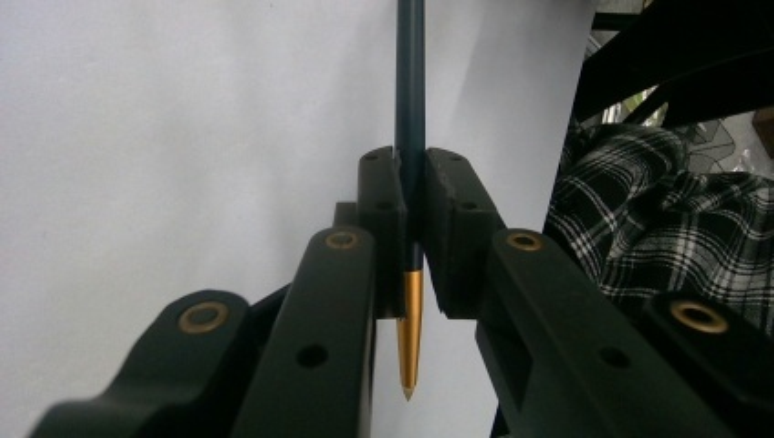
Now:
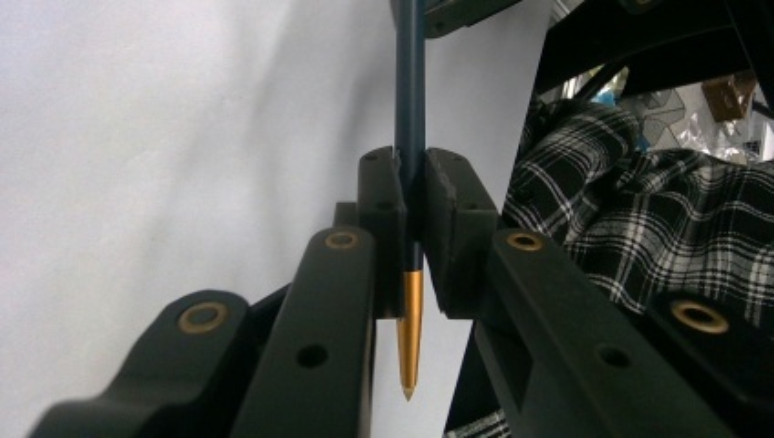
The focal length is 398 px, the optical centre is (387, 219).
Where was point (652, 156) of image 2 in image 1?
[700, 176]
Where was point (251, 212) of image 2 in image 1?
[312, 199]
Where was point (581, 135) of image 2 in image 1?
[622, 152]
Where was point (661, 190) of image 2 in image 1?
[712, 210]
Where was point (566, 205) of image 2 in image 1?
[610, 216]
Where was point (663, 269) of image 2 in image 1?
[720, 287]
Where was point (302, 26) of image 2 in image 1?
[360, 42]
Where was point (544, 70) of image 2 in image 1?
[582, 100]
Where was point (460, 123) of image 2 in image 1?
[502, 132]
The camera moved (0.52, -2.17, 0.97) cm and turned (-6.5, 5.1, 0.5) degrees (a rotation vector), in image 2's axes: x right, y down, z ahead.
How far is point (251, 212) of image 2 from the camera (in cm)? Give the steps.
Match in image 1: (312, 199)
Lens distortion: small
Corrected for the turn = (312, 199) rotated by (6.5, -5.1, -0.5) degrees = (273, 153)
Shift in y = 153 - 212 = -59 px
Pixels from centre = 153 - 219 = -66 px
Depth = (focal length * move down - pixels from centre * move ahead) / shift = (398 * (-2.17) - (-66) * 0.97) / (-59) = (-863.66 - (-64.02)) / (-59) = -799.64 / (-59) = 13.6 cm
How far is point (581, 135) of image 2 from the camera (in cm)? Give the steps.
Match in image 1: (622, 152)
Lens distortion: small
Corrected for the turn = (622, 152) rotated by (6.5, -5.1, -0.5) degrees = (581, 107)
Shift in y = 107 - 135 = -28 px
Pixels from centre = 107 - 219 = -112 px
Depth = (focal length * move down - pixels from centre * move ahead) / shift = (398 * (-2.17) - (-112) * 0.97) / (-28) = (-863.66 - (-108.64)) / (-28) = -755.02 / (-28) = 27.0 cm
